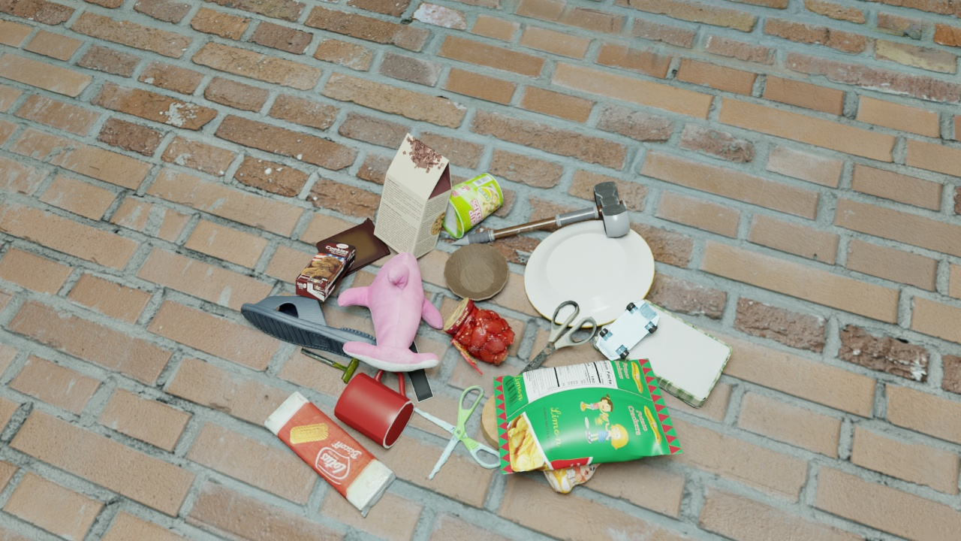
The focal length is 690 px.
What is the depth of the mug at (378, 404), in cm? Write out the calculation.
Edges: (399, 372), (361, 433)
Real size across the view ≈ 11.6 cm
Size in the image = √((399 - 361)² + (433 - 372)²) = 72 px
Depth = focal length · real size / size in the image = 690 · 11.6 / 72 = 111.2 cm
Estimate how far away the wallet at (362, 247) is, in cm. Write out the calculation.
Edges: (319, 252), (374, 224)
Real size across the view ≈ 11.5 cm
Size in the image = √((374 - 319)² + (252 - 224)²) = 62 px
Depth = focal length · real size / size in the image = 690 · 11.5 / 62 = 128.0 cm
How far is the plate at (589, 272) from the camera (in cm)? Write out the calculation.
Edges: (523, 272), (655, 272)
Real size across the view ≈ 23.0 cm
Size in the image = 655 - 523 = 132 px
Depth = focal length · real size / size in the image = 690 · 23.0 / 132 = 120.2 cm
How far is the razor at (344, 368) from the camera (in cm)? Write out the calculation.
Edges: (301, 347), (353, 374)
Real size across the view ≈ 10.0 cm
Size in the image = √((353 - 301)² + (374 - 347)²) = 59 px
Depth = focal length · real size / size in the image = 690 · 10.0 / 59 = 116.9 cm
